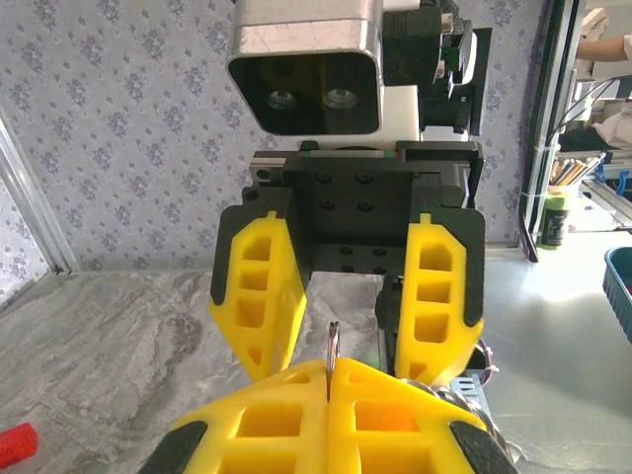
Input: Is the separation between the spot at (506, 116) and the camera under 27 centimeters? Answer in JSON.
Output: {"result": false}
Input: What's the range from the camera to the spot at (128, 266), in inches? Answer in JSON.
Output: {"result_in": 36.0}
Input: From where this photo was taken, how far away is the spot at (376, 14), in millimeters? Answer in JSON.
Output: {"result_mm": 95}
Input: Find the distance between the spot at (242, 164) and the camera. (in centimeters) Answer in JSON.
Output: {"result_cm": 76.4}
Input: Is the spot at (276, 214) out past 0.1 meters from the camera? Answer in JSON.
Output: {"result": true}
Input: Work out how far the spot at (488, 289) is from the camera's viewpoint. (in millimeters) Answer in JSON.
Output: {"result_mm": 666}
